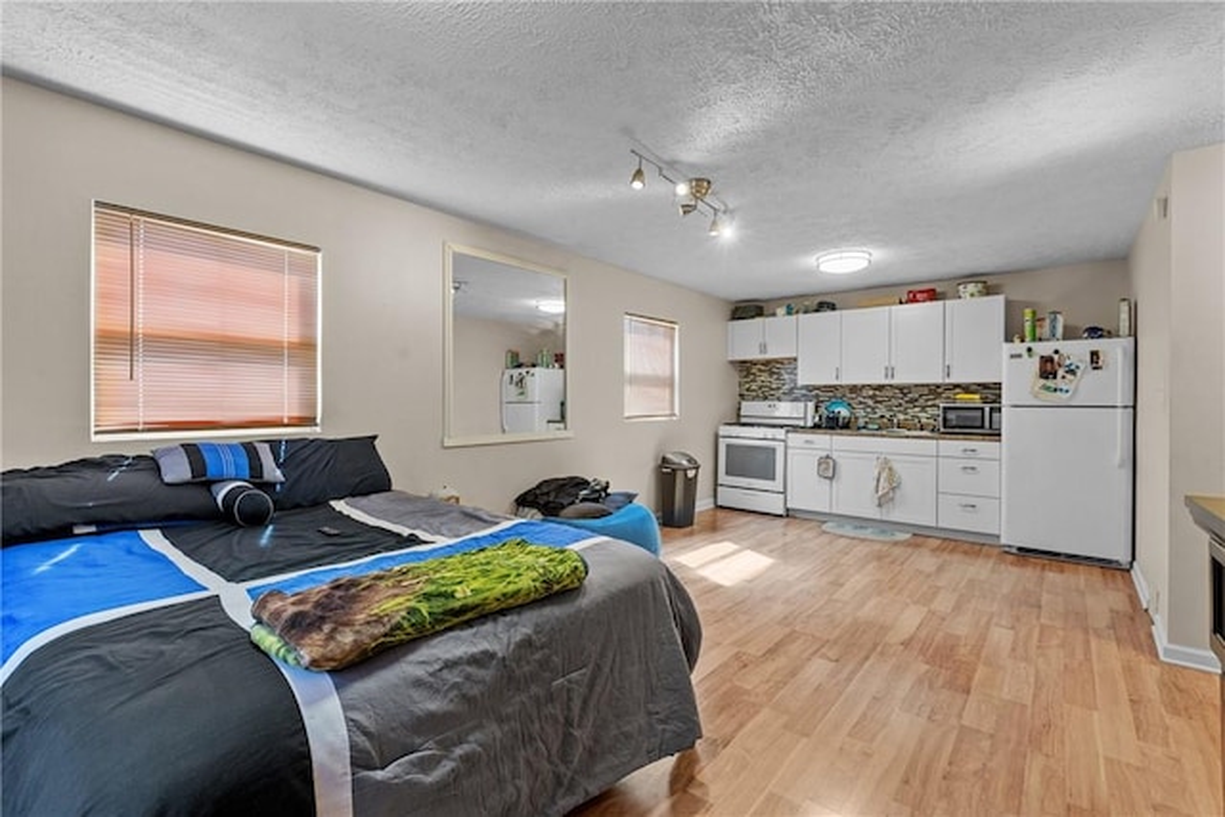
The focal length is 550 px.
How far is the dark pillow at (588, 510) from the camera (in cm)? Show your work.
Opposite edges: (559, 513), (612, 512)
Actual size ≈ 35.7 cm
Apparent size = sqrt((612 - 559)^2 + (513 - 512)^2) = 53 px
Distance = focal length * actual size / apparent size = 550 * 35.7 / 53 = 370.5 cm
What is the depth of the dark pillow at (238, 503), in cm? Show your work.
Opposite edges: (215, 502), (274, 503)
Actual size ≈ 23.2 cm
Apparent size = sqrt((274 - 215)^2 + (503 - 502)^2) = 59 px
Distance = focal length * actual size / apparent size = 550 * 23.2 / 59 = 216.3 cm
